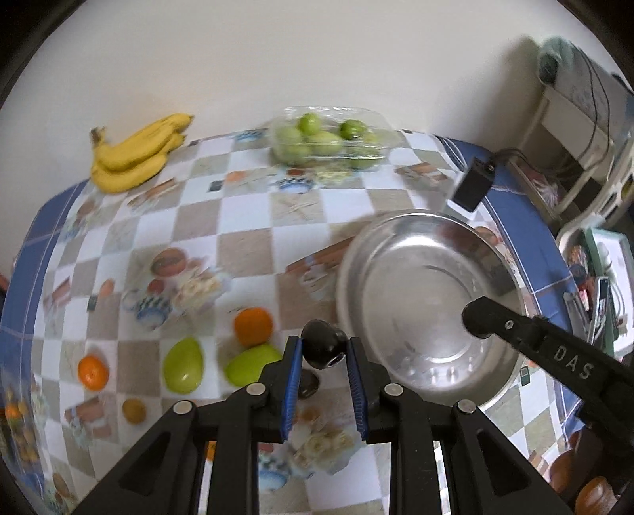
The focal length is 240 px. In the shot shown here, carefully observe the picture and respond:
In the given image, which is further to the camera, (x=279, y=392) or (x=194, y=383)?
(x=194, y=383)

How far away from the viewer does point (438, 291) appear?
10.15 inches

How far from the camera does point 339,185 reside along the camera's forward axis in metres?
0.321

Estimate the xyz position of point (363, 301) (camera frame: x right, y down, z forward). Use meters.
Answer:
(0.042, 0.022, 0.241)

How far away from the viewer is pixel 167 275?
242mm

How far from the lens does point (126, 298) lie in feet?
0.732

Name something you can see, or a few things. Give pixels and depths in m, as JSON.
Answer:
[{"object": "steel bowl", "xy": [428, 238], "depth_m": 0.281}, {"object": "black adapter", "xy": [474, 185], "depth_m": 0.250}, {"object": "dark round fruit", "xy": [323, 343], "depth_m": 0.119}, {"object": "small tan fruit", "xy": [134, 410], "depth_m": 0.156}]

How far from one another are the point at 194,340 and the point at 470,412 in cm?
21.1

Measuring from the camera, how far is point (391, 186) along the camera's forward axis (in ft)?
1.087

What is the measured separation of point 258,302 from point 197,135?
1.225 feet

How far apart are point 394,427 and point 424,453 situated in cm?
1.6

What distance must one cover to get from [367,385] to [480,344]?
226mm

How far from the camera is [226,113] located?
1.143 ft

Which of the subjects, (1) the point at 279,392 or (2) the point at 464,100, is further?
(2) the point at 464,100

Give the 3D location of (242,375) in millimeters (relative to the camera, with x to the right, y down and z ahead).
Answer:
(-63, 77, 177)

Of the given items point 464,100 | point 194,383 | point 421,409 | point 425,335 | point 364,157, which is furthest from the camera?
point 464,100

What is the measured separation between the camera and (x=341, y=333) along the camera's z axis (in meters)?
0.126

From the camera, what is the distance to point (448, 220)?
0.876 ft
